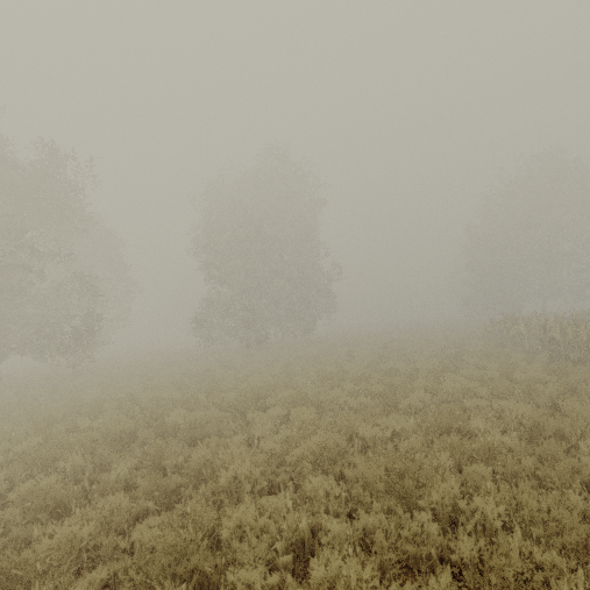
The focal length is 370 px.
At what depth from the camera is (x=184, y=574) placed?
408 cm

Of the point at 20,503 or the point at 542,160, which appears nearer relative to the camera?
the point at 20,503

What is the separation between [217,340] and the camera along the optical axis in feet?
99.9

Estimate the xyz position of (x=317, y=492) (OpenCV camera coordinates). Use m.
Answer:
(0.34, 2.92, 5.54)

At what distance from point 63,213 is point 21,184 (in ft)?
8.18

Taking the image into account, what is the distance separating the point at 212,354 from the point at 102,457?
20733mm

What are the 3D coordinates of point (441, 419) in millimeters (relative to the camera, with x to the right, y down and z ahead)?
(3014, 2541, 7500)

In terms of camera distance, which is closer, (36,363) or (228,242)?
(228,242)

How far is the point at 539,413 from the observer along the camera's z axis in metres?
7.07

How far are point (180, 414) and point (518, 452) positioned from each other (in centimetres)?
887

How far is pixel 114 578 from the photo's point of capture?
4452 mm

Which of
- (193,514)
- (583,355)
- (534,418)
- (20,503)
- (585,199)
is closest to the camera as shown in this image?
(193,514)

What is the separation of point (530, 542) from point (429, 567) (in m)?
1.10

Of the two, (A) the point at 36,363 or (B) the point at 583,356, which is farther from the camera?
(A) the point at 36,363

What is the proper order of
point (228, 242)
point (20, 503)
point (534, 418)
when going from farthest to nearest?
point (228, 242)
point (534, 418)
point (20, 503)

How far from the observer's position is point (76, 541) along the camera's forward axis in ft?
15.3

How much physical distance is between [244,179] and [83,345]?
21.5 m

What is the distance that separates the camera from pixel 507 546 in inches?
148

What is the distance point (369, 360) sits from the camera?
17.3m

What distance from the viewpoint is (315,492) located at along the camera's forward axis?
17.3 ft
